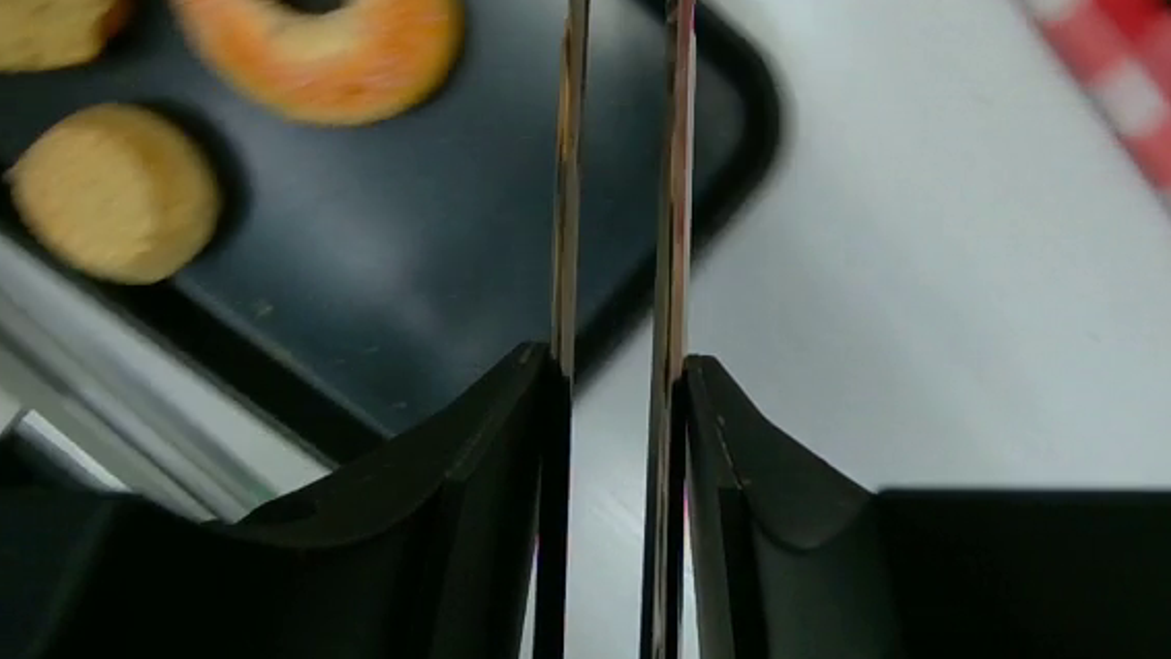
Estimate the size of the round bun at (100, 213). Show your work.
Actual span ≈ 6.4 cm
Edges: (57, 257), (181, 133)
Apparent span = √((181 - 57)² + (257 - 133)²) = 175 px
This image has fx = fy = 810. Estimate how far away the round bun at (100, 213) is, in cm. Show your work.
Distance from the camera = focal length × actual span / apparent span = 810 × 6.4 / 175 = 29.6 cm
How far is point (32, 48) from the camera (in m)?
0.286
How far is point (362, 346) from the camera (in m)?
0.342
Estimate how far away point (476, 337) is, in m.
0.339
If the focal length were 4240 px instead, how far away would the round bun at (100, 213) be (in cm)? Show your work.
Distance from the camera = focal length × actual span / apparent span = 4240 × 6.4 / 175 = 155.1 cm
